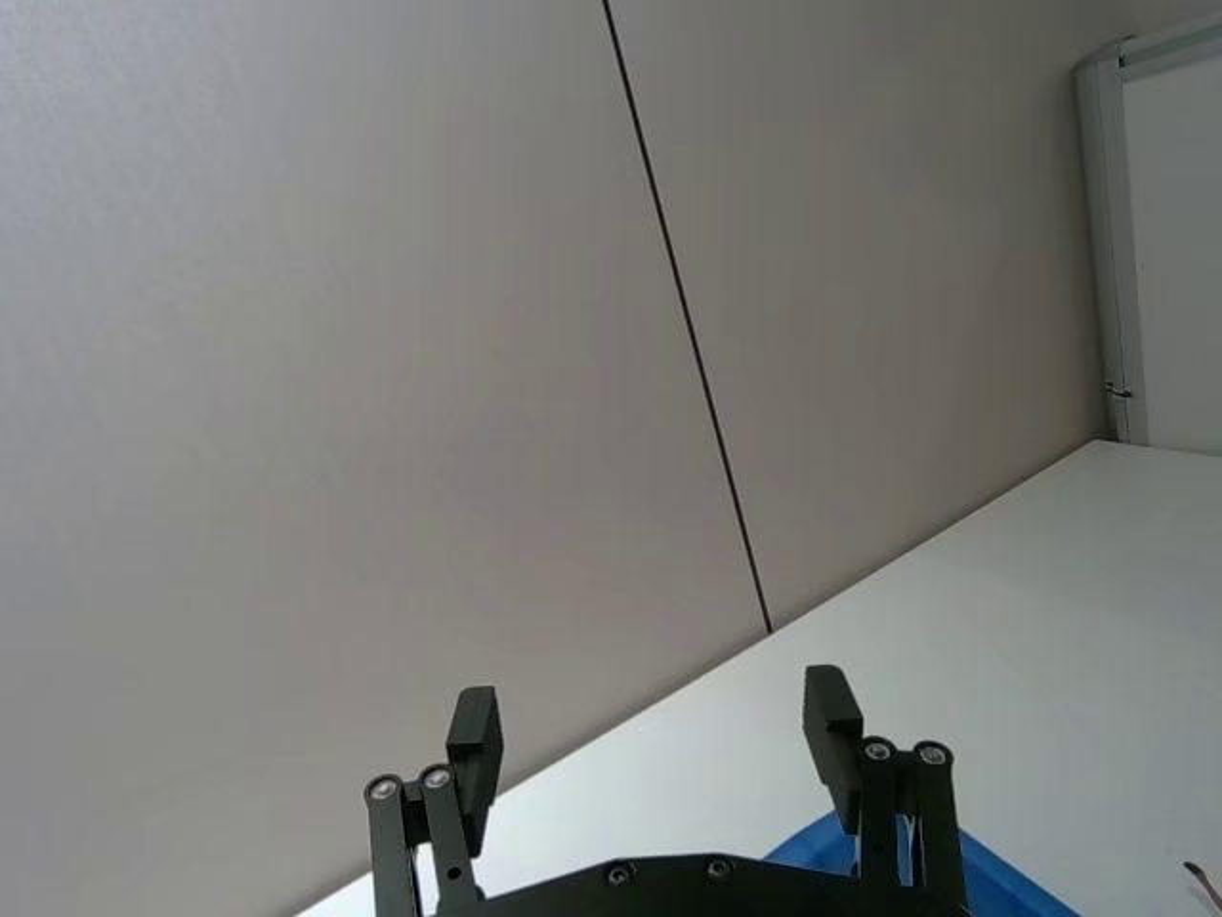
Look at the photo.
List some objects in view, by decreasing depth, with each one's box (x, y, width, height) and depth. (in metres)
- whiteboard: [1123, 57, 99, 398], 0.616 m
- blue plastic tray: [768, 814, 309, 103], 0.291 m

